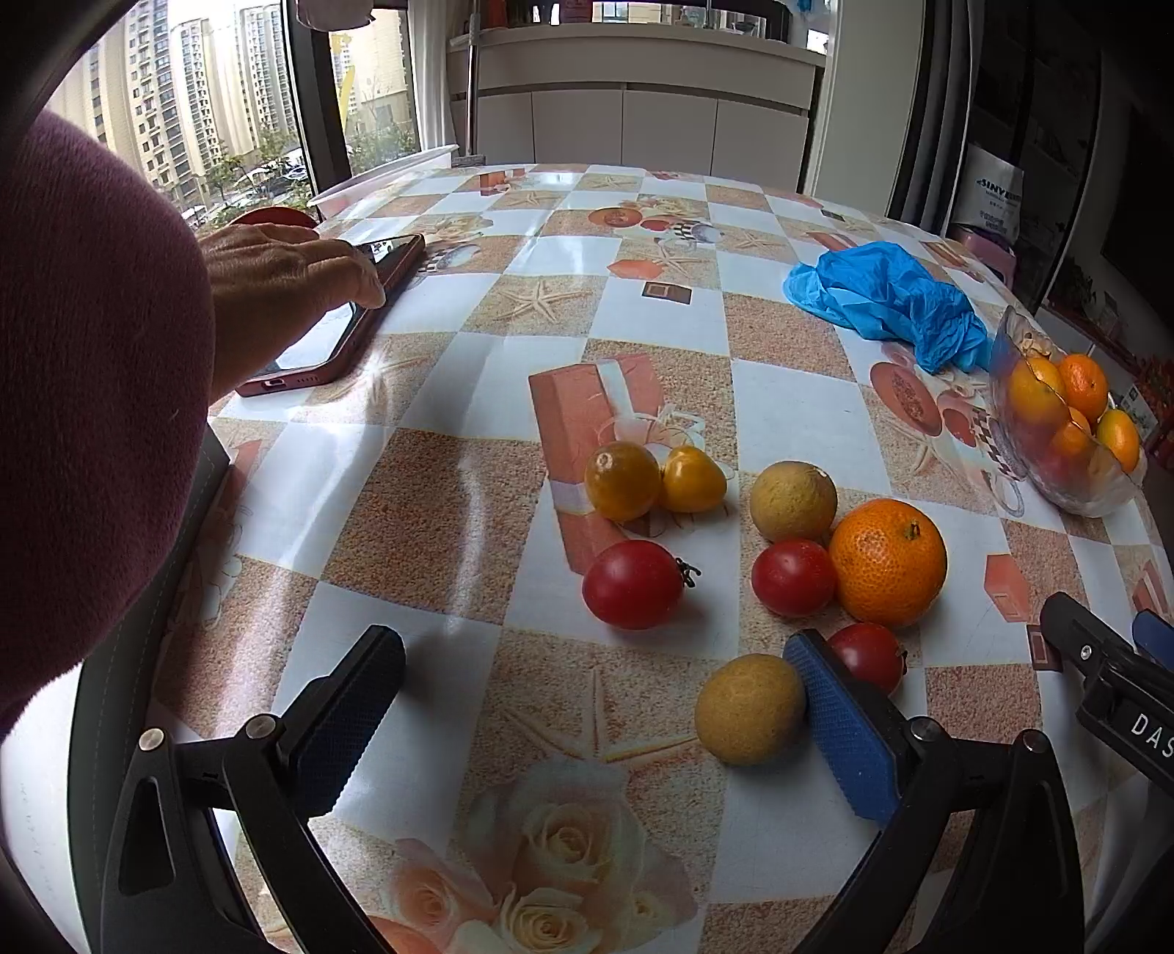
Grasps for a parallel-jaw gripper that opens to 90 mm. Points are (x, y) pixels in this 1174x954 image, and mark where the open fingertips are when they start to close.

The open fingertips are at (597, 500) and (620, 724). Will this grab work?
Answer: No

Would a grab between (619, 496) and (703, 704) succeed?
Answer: No

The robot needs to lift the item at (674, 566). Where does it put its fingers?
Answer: [[564, 553], [707, 639]]

